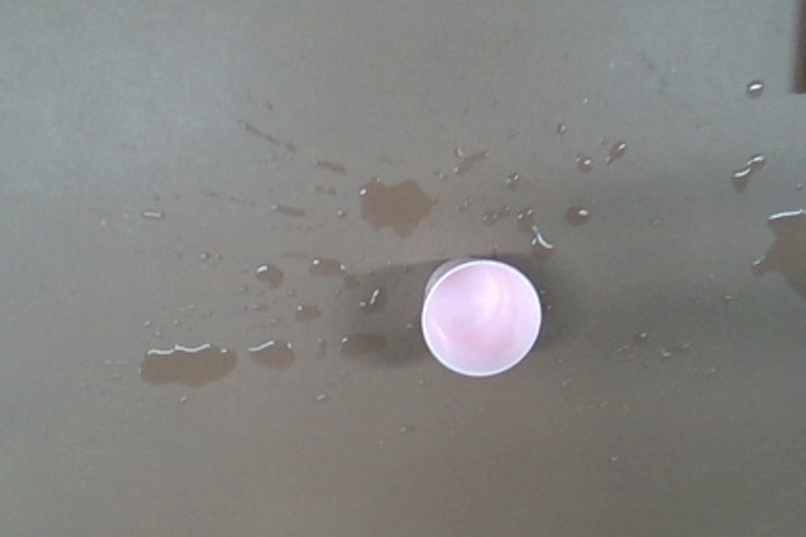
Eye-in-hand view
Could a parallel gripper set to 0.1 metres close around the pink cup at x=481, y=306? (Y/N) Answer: Y
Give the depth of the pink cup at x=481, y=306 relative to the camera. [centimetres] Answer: About 53.8 centimetres
